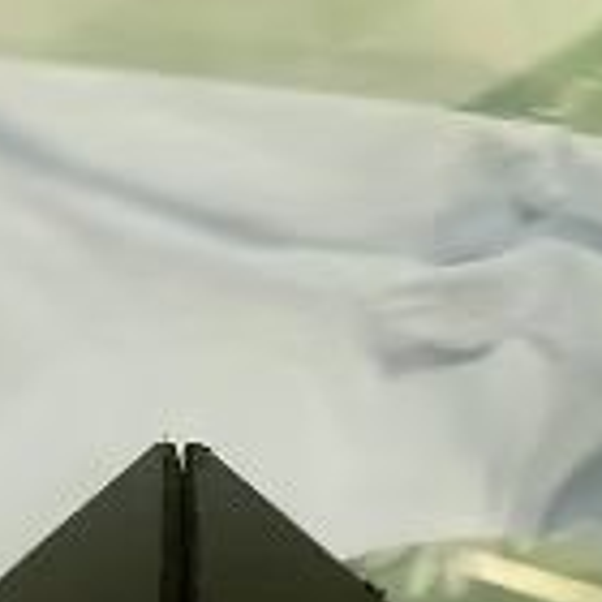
viewer distance to the point at [509, 161] = 0.402 metres
distance between the point at [320, 496] and the point at [531, 531] = 0.118 metres
viewer distance to the point at [320, 496] = 0.395 metres
